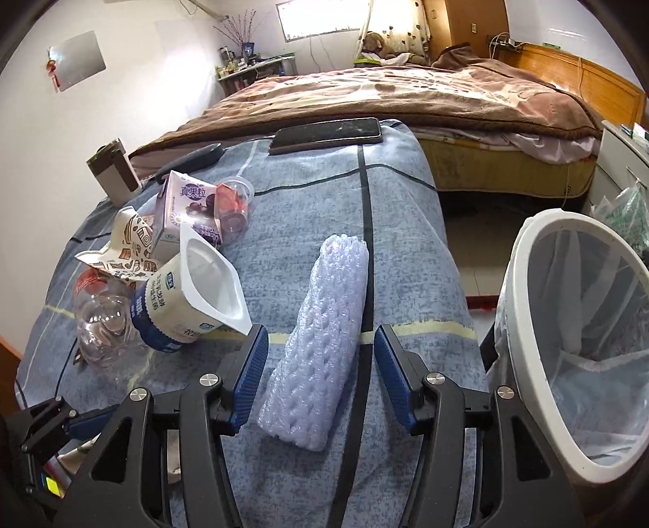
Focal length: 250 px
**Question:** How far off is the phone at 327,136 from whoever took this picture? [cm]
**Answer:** ~30.8 centimeters

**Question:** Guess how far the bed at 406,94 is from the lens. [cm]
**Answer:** ~67.5 centimeters

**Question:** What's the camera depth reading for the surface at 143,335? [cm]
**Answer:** ~11.9 centimeters

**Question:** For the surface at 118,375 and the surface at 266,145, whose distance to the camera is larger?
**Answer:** The surface at 266,145

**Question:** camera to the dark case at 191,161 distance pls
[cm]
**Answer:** ~35.2 centimeters

